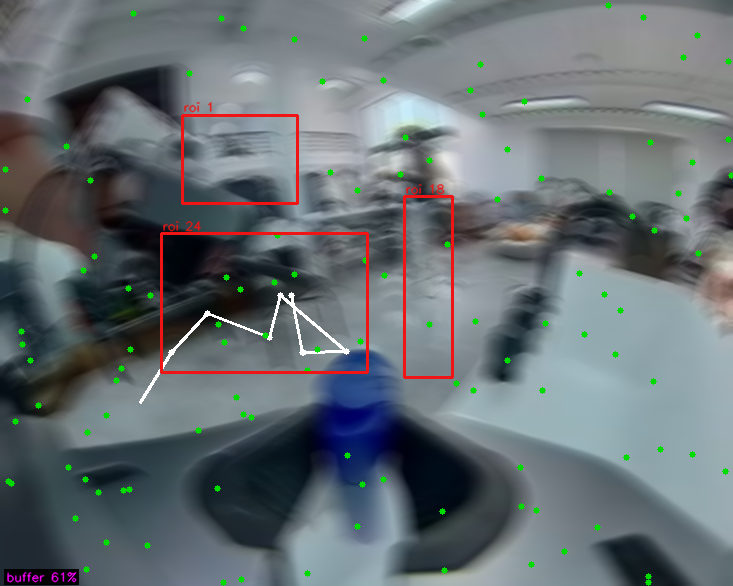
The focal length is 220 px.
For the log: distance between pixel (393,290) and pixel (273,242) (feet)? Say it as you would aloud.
Four feet
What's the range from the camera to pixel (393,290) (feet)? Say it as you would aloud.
Seven feet
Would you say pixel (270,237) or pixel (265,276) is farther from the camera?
Pixel (270,237)
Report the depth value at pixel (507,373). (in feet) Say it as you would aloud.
One foot
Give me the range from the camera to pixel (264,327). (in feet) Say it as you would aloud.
Six feet
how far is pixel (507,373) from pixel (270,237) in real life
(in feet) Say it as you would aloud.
Six feet
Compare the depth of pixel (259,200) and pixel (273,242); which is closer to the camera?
Pixel (273,242)
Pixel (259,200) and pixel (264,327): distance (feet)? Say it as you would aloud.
Five feet
